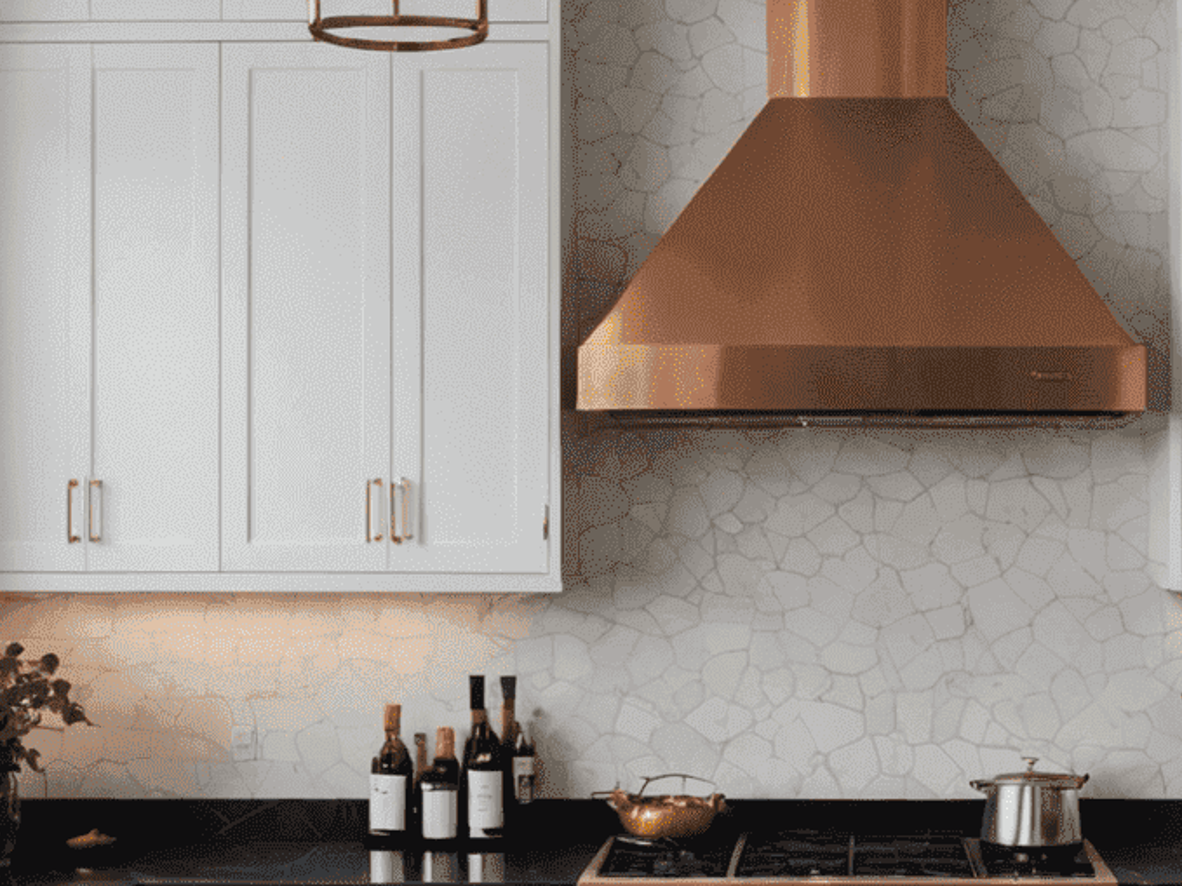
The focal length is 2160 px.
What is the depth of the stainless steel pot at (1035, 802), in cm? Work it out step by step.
Endpoints: (972, 783), (1085, 783)
Physical size ≈ 20.9 cm
Apparent size = 1085 − 972 = 113 px
Distance = focal length × physical size ÷ apparent size = 2160 × 20.9 ÷ 113 = 399.5 cm
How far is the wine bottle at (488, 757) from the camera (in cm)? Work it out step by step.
Endpoints: (483, 675), (483, 839)
Physical size ≈ 32.5 cm
Apparent size = 839 − 675 = 164 px
Distance = focal length × physical size ÷ apparent size = 2160 × 32.5 ÷ 164 = 428.0 cm
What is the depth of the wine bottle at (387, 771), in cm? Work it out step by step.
Endpoints: (396, 703), (382, 839)
Physical size ≈ 27.4 cm
Apparent size = √((396 − 382)² + (839 − 703)²) = 137 px
Distance = focal length × physical size ÷ apparent size = 2160 × 27.4 ÷ 137 = 432.0 cm
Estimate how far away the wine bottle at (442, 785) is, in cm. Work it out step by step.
Endpoints: (439, 726), (444, 843)
Physical size ≈ 23.0 cm
Apparent size = √((444 − 439)² + (843 − 726)²) = 117 px
Distance = focal length × physical size ÷ apparent size = 2160 × 23.0 ÷ 117 = 424.6 cm
